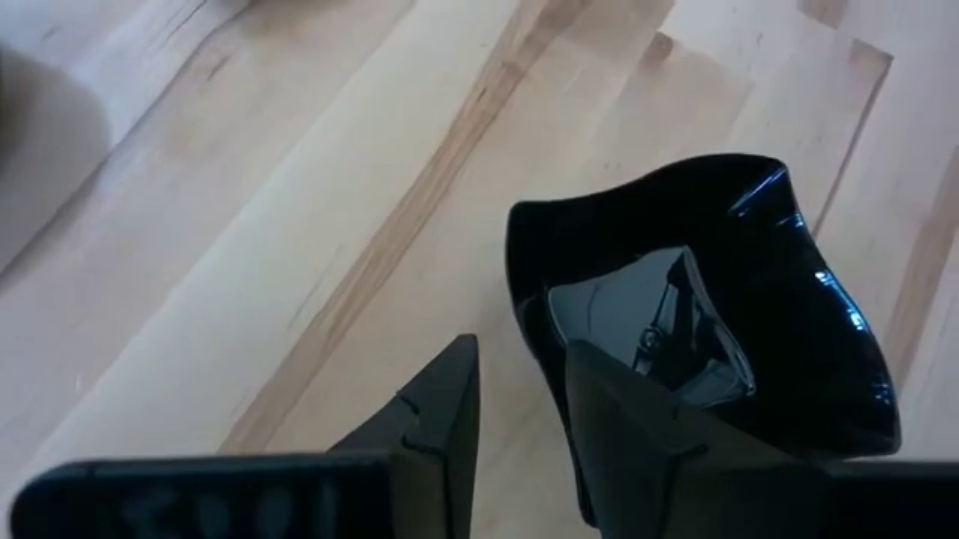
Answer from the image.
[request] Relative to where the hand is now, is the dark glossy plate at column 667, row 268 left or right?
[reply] right
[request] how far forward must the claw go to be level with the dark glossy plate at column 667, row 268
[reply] 5.1 cm
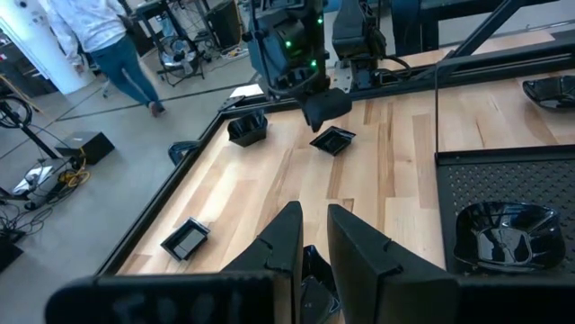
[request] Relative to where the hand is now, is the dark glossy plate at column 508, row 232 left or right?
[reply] right
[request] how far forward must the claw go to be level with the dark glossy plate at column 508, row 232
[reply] 17.4 cm
